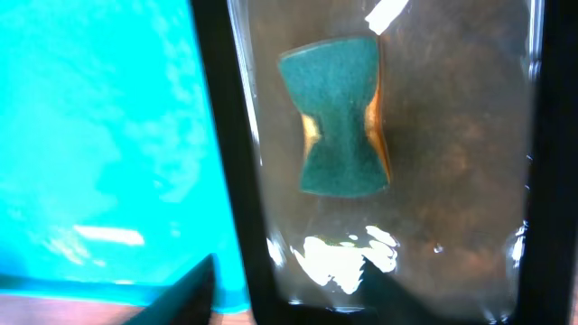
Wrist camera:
Prompt: Along the approach vector, what's the offset from the TCP to the black tray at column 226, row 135? Tell me briefly.
Response: 11.0 centimetres in the pointing direction.

Prompt: What lateral correction lines the TCP up with the black tray? Tell me briefly.
Response: 4.0 centimetres left.

Prompt: How far do the fingertips need to slide left or right to match up with the green sponge? Tell me briefly.
Response: My estimate is 3.3 centimetres right.

Prompt: Along the approach axis only, how far from the fingertips to the green sponge? Tell me briefly.
Response: Approx. 10.1 centimetres.

